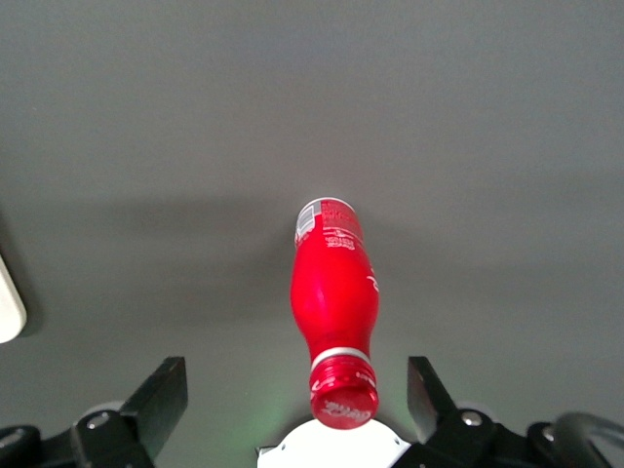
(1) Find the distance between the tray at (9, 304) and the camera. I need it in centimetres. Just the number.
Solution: 33.6
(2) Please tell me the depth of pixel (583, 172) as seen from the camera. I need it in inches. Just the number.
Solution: 12.1
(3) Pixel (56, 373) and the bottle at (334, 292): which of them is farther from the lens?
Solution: pixel (56, 373)
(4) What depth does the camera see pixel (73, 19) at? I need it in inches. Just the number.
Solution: 10.0
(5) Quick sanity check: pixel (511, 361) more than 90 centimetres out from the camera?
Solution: no
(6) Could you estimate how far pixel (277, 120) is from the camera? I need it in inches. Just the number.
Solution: 11.2
